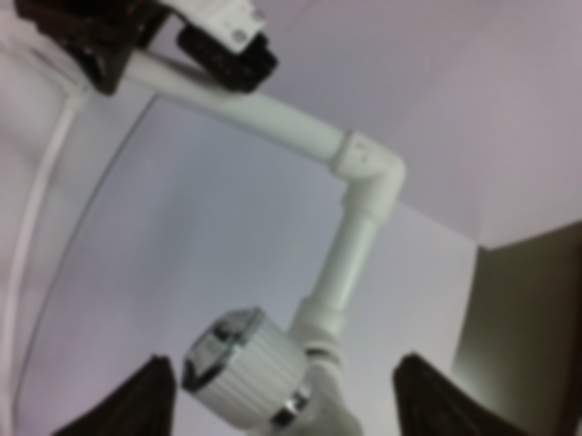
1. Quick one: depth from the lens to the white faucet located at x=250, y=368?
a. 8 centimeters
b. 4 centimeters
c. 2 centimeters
a
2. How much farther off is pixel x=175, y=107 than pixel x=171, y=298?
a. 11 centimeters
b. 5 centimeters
a
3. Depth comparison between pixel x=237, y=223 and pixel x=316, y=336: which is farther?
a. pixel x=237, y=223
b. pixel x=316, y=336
a
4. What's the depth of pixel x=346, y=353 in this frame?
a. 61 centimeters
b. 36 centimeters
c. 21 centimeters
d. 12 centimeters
a
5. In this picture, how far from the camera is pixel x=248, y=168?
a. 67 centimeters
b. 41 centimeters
a
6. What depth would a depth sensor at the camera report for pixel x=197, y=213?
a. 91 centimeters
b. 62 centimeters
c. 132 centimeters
b
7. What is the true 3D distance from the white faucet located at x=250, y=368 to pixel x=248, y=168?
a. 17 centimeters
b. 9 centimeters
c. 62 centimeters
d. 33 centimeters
c
